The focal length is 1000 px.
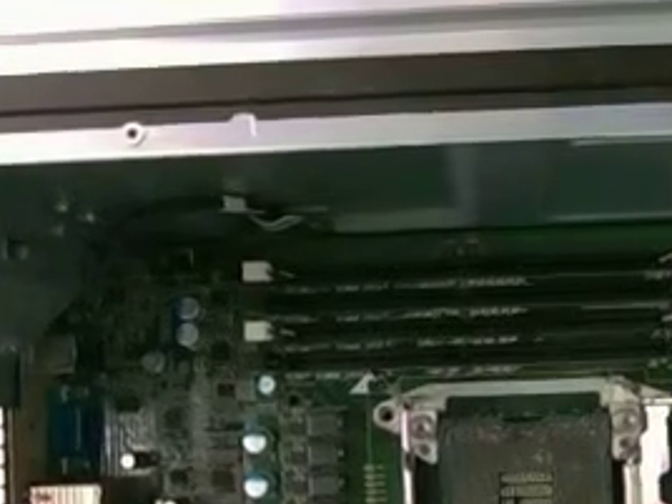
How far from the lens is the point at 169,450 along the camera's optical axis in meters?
0.352

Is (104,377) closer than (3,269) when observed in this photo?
No

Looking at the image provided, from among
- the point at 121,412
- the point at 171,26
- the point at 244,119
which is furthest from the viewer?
the point at 171,26

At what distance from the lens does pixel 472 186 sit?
289mm

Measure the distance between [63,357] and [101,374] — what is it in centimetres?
2.6

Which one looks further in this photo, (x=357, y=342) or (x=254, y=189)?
(x=357, y=342)

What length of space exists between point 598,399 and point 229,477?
130 mm

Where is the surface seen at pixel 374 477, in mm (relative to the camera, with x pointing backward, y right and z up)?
(-339, 13, -78)

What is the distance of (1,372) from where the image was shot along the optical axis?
323 mm

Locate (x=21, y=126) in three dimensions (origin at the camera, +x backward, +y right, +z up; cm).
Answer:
(-21.5, -6.3, 2.5)

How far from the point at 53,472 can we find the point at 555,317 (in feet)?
0.581

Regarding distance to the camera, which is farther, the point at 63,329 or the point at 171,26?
the point at 171,26

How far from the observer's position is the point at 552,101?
0.199 meters

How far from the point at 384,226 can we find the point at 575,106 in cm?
15.8

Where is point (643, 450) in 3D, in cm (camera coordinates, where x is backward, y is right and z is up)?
(-32.1, 10.3, -6.6)

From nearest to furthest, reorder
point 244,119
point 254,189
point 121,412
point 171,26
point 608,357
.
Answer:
point 244,119 < point 254,189 < point 608,357 < point 121,412 < point 171,26

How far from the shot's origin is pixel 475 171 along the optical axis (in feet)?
0.887

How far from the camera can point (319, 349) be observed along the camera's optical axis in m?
0.348

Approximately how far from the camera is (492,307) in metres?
0.341

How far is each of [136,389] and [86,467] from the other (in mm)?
31

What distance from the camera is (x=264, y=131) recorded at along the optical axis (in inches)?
8.15

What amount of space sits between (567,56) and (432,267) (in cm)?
15.4

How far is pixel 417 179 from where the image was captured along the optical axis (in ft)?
0.931
